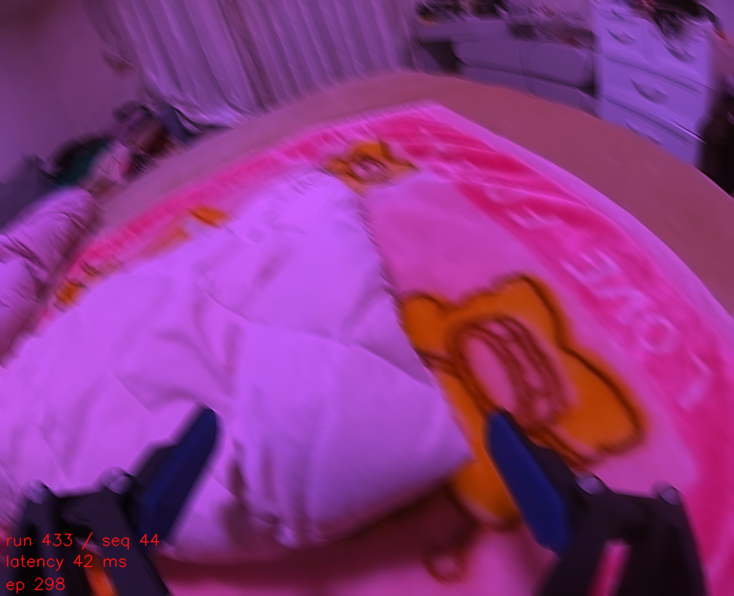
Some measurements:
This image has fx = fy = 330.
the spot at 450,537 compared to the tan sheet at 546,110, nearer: spot at 450,537
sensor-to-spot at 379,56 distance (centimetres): 221.3
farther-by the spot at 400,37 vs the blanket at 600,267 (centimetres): 188.0
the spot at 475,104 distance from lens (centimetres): 62.3
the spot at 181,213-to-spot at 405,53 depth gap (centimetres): 162.0
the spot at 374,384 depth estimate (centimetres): 9.9
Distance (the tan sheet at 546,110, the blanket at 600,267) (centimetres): 51.5
